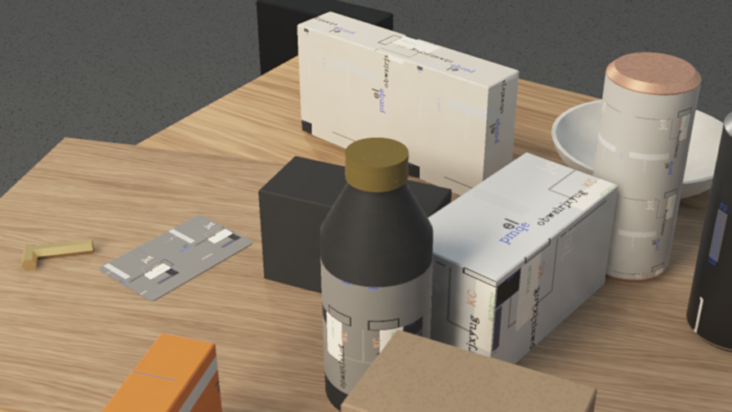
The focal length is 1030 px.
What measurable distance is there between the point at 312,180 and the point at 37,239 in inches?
7.91

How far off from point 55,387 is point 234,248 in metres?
0.158

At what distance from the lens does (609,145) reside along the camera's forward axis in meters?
0.599

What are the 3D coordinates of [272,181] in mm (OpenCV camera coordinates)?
(-56, -14, 617)

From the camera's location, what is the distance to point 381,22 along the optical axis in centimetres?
236.9

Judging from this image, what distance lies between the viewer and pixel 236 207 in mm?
717

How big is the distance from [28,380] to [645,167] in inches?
14.42

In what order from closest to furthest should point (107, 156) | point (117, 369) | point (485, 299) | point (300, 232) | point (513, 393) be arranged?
point (513, 393)
point (485, 299)
point (117, 369)
point (300, 232)
point (107, 156)

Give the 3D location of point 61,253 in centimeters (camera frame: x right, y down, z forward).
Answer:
(-19.6, 3.1, 66.0)

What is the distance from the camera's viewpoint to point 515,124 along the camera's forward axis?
32.63 inches

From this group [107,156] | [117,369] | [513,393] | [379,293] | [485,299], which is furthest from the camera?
[107,156]

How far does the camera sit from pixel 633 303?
0.619 m

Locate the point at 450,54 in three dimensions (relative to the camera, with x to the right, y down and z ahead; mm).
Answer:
(59, -106, 719)

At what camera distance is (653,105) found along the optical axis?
22.49 inches

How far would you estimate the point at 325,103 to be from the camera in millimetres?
783

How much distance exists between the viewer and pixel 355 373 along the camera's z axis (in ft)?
1.702

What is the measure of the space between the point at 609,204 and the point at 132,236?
1.017ft

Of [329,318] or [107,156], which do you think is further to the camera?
[107,156]

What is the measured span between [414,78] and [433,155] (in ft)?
0.187

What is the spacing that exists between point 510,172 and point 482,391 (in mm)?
217

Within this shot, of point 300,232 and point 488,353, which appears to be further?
point 300,232

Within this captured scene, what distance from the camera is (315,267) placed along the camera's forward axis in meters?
0.619
